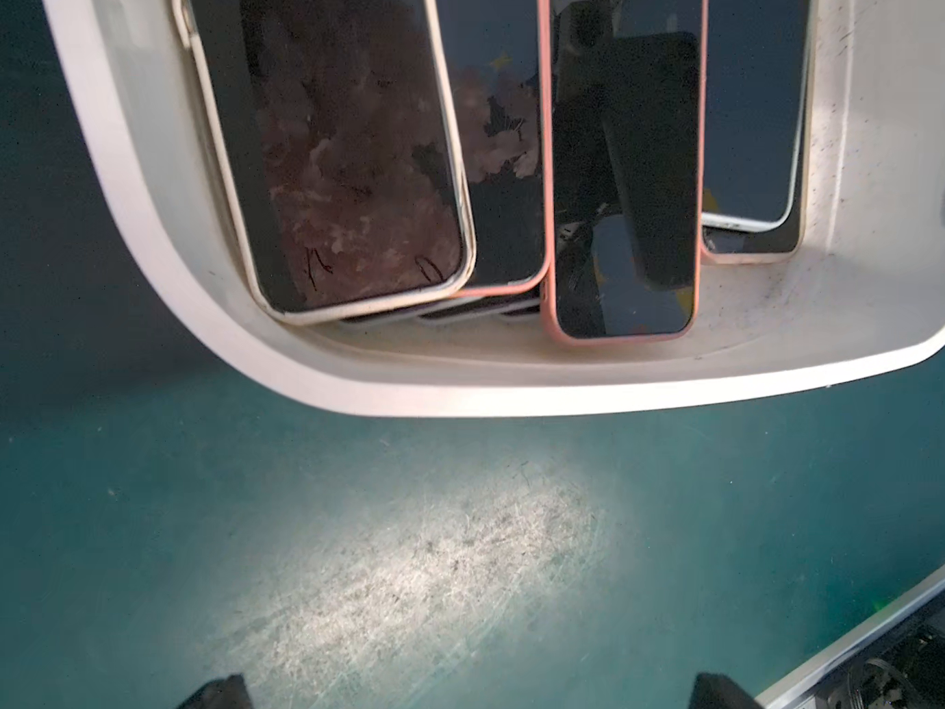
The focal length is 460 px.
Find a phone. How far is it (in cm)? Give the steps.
Location: (318, 55)
Opposite edges: (216, 154), (454, 115)
Apparent size = √((454 - 216)² + (154 - 115)²) = 241 px
Real size ≈ 7.5 cm
Distance from the camera = focal length · real size / apparent size = 460 · 7.5 / 241 = 14.3 cm
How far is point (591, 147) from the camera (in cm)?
17.8
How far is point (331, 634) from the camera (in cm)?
21.2
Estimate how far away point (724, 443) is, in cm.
27.6
